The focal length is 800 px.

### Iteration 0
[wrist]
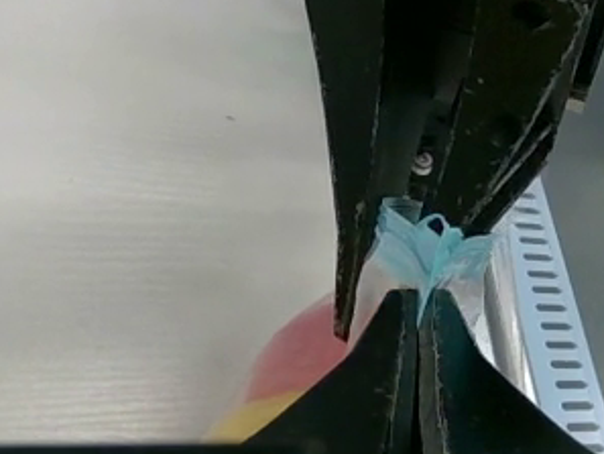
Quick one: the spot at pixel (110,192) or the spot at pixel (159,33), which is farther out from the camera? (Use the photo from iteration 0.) Probably the spot at pixel (159,33).

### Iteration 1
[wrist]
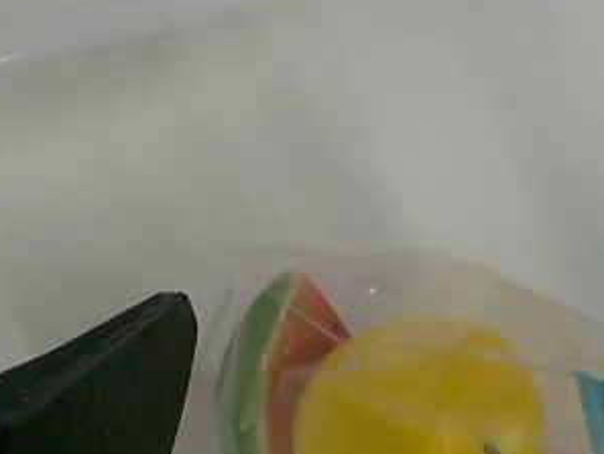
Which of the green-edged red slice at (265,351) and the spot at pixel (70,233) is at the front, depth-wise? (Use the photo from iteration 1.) That's the green-edged red slice at (265,351).

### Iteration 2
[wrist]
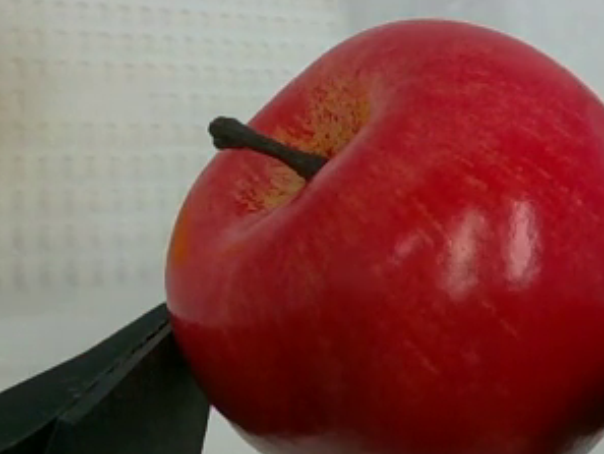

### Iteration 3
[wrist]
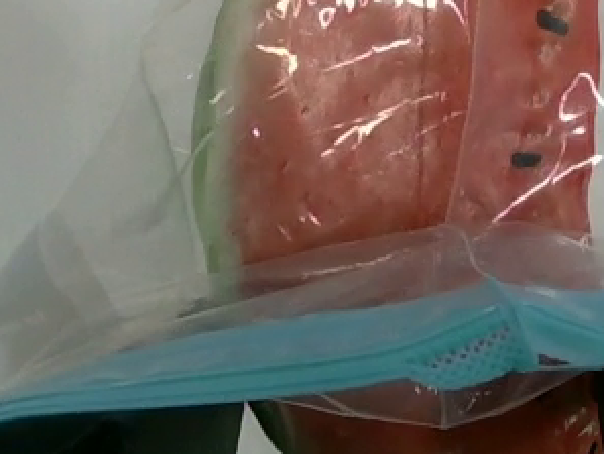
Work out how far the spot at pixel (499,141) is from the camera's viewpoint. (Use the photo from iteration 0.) 17.7 cm.
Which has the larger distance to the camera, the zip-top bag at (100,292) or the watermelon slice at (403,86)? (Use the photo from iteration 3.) That would be the zip-top bag.
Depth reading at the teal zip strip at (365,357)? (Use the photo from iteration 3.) Roughly 9.2 cm from the viewpoint.
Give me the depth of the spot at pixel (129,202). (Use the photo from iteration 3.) 25.6 cm.
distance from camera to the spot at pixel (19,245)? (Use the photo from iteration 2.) 33.7 cm.
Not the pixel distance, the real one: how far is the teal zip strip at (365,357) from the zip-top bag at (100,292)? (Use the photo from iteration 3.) 17.2 cm
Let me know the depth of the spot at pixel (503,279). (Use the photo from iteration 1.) It's 43.8 cm away.
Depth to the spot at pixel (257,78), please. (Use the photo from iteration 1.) I'd say 39.6 cm.
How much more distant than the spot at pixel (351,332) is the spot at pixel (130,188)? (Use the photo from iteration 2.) Roughly 26.1 cm farther from the camera.
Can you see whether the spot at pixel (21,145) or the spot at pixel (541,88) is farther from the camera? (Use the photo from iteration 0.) Looks like the spot at pixel (21,145).
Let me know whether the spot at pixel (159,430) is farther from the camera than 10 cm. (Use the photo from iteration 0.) yep
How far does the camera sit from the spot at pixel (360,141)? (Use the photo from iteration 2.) 10.6 cm from the camera.
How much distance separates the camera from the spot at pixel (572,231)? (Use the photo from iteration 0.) Around 45.4 cm.
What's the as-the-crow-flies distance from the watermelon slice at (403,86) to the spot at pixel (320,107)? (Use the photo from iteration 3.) Roughly 1.2 cm in a straight line.
